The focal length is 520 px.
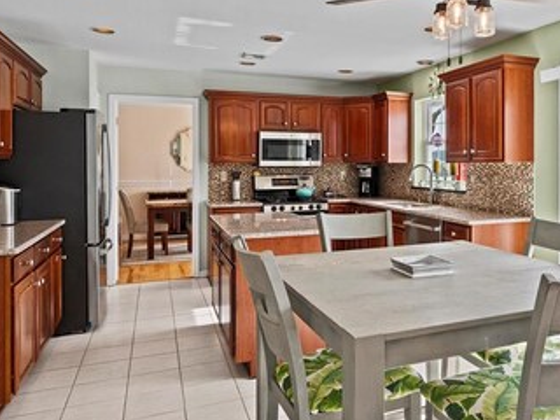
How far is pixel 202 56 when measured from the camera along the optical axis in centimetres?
537

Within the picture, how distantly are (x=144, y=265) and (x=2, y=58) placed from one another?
3758 millimetres

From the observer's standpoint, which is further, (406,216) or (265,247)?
(406,216)

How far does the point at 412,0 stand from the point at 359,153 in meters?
3.24

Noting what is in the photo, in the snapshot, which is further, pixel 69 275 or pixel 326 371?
pixel 69 275

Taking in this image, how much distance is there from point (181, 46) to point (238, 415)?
332 centimetres

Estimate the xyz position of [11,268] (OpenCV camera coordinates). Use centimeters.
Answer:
(-135, 28, 303)

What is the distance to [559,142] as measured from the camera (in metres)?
3.62

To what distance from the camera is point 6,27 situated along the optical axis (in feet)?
14.6

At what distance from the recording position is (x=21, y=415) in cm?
317

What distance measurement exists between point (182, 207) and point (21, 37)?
3.61m

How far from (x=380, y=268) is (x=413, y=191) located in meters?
3.97

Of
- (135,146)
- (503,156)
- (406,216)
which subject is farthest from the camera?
(135,146)

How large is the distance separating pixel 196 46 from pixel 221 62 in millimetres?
735

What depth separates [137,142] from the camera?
29.4 ft

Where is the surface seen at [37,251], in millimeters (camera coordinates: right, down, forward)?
(-1451, 234, 3586)

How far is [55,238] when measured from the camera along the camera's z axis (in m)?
4.09

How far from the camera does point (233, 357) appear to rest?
371 cm

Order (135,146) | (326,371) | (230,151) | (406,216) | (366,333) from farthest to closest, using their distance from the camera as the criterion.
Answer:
(135,146)
(230,151)
(406,216)
(326,371)
(366,333)

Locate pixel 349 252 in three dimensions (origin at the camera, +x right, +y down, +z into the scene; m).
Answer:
(0.34, 0.20, 2.53)

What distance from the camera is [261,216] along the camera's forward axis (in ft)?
14.5

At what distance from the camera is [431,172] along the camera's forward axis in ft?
18.6

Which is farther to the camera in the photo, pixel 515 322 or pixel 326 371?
pixel 326 371
